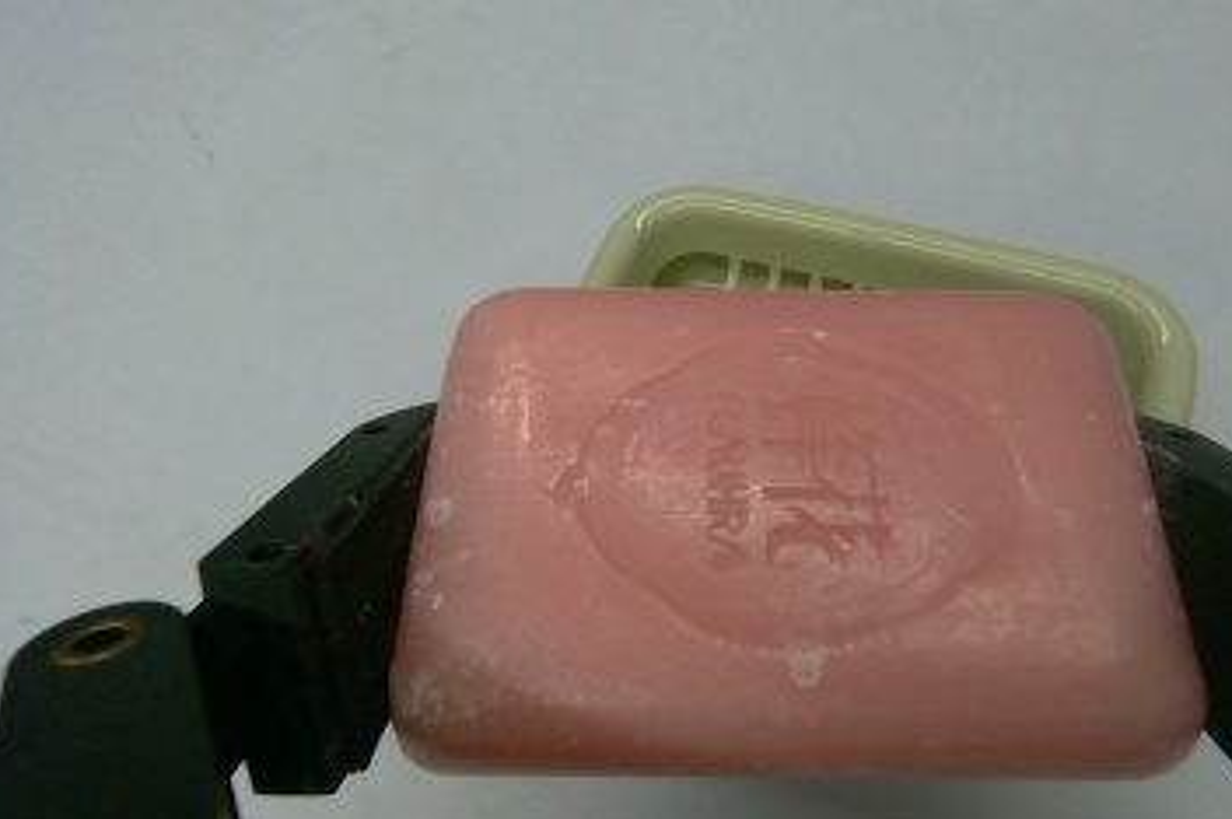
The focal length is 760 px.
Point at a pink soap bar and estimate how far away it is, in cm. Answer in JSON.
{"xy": [789, 558], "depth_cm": 6.8}
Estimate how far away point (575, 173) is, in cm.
22.8
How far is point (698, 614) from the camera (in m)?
0.066
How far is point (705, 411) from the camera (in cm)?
7.5
